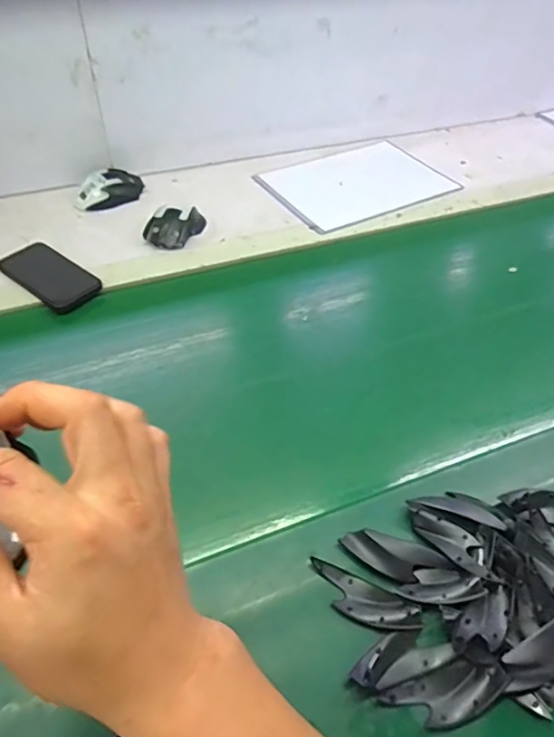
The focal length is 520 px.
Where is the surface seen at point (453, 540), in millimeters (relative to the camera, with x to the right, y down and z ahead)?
(163, 160, 481)

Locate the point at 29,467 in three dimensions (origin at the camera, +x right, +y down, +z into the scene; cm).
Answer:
(-10.3, 4.1, 21.4)

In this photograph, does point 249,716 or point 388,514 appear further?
point 388,514

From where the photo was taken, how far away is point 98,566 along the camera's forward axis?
0.682 ft

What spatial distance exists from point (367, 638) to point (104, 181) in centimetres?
72.7

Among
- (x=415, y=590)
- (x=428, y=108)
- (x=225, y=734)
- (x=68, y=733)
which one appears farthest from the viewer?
(x=428, y=108)

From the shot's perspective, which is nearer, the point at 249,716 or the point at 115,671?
the point at 115,671

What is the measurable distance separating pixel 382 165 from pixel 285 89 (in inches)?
8.26

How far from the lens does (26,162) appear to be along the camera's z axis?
1.103 m

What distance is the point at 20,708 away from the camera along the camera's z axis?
0.387 m

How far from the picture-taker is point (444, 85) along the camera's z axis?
984 mm

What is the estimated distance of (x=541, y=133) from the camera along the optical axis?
1.043 meters

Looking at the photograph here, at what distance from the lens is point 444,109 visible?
102.0cm

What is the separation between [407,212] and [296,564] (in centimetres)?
60.7

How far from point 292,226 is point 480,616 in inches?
22.63

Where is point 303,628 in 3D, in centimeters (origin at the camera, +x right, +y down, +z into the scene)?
(2.2, 21.8, 43.6)

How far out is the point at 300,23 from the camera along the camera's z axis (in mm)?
787

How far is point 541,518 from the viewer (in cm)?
49.6

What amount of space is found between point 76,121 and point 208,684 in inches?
49.53

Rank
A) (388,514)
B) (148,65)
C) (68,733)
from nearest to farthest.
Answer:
(68,733) → (388,514) → (148,65)

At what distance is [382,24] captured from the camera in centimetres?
85.6

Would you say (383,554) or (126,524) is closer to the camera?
(126,524)

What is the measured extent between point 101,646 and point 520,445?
48.5 centimetres
